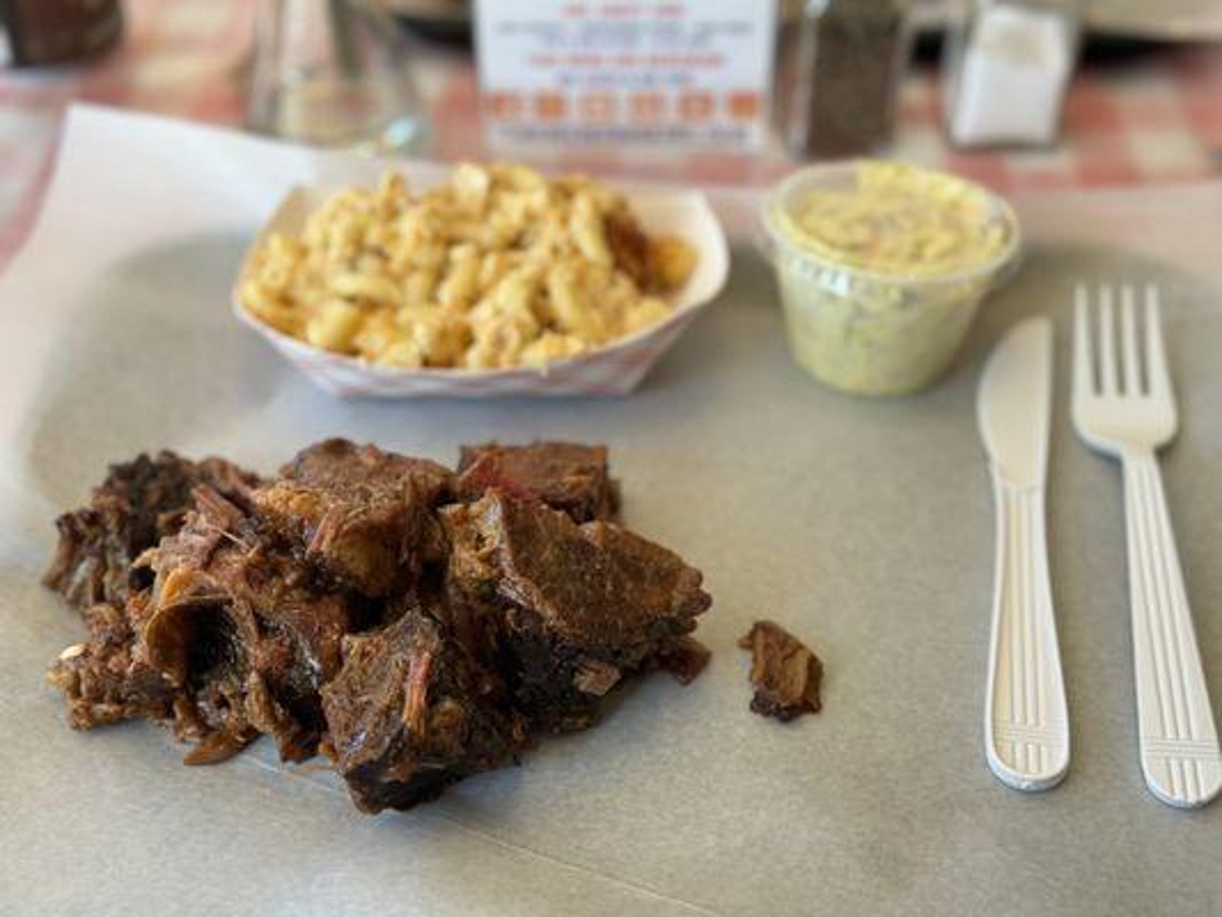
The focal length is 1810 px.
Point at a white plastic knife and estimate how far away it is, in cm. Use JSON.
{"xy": [1023, 565], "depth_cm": 51.8}
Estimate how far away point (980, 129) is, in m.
0.71
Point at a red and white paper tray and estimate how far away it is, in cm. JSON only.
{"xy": [521, 379], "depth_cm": 56.2}
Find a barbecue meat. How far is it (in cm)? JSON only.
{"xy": [370, 606], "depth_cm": 47.3}
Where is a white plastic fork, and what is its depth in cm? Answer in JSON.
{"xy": [1156, 576], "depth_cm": 51.3}
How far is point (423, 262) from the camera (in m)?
0.57
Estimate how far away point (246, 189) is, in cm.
65.3
